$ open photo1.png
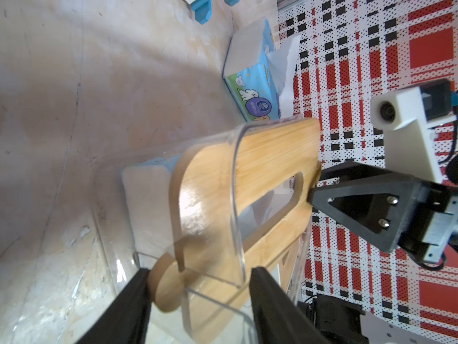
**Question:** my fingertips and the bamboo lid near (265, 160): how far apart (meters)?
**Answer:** 0.071 metres

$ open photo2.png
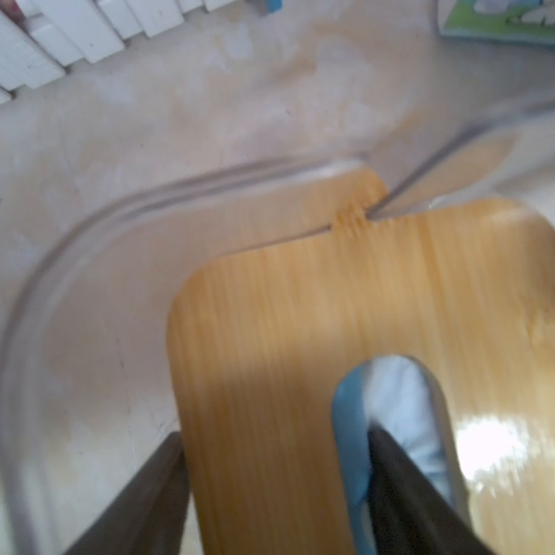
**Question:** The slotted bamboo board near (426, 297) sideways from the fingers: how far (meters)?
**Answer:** right 0.038 metres

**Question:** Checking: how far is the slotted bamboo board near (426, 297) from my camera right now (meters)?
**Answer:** 0.079 metres

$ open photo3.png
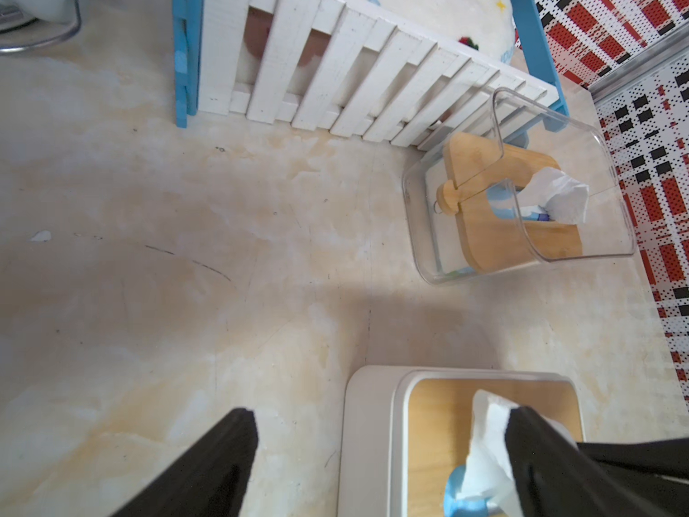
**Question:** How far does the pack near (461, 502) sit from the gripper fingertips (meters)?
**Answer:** 0.115 metres

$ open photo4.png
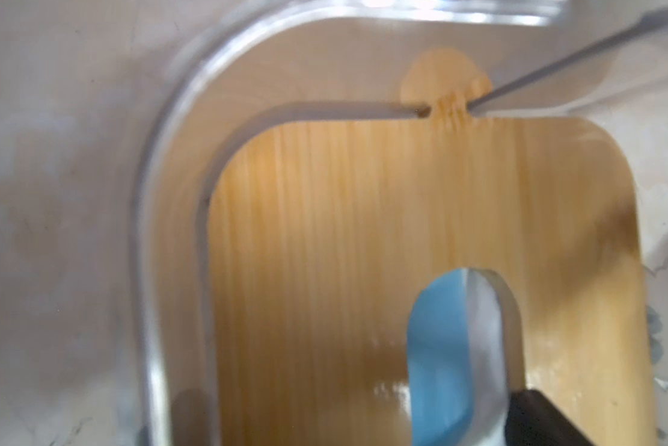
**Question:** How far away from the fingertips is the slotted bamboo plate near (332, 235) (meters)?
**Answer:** 0.041 metres

